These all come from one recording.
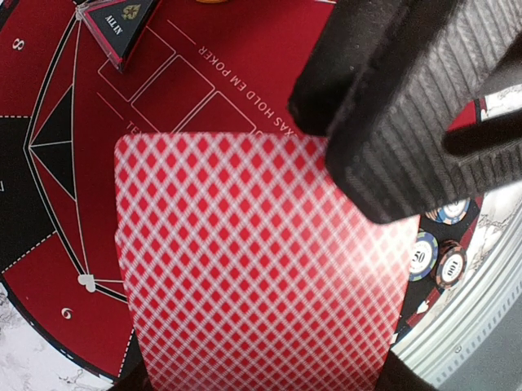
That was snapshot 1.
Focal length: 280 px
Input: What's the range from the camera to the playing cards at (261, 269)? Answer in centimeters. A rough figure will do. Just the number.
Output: 5
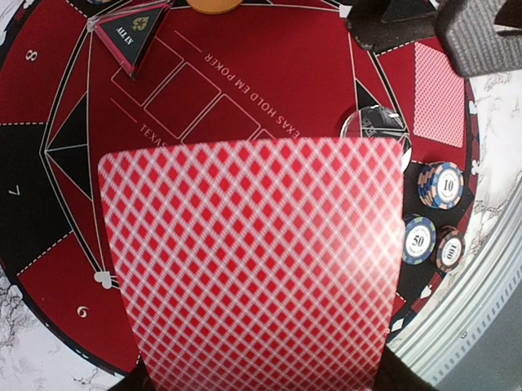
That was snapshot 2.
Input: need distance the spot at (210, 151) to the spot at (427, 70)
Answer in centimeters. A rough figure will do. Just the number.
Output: 24
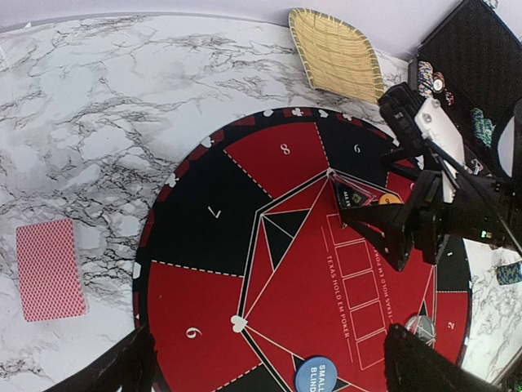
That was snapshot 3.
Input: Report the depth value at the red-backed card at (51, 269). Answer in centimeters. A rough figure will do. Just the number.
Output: 19
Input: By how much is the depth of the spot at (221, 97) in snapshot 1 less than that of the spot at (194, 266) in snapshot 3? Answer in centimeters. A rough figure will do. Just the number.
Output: 8
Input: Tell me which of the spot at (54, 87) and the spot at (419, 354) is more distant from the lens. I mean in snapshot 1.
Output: spot at (419, 354)
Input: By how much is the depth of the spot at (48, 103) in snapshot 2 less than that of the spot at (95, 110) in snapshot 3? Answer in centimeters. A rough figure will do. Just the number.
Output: 10
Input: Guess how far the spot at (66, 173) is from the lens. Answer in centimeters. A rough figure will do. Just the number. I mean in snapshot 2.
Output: 17
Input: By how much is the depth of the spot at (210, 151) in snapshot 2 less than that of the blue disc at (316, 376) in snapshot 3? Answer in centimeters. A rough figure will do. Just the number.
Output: 19
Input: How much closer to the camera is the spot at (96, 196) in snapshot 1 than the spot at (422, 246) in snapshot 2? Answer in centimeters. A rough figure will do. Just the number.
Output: 3
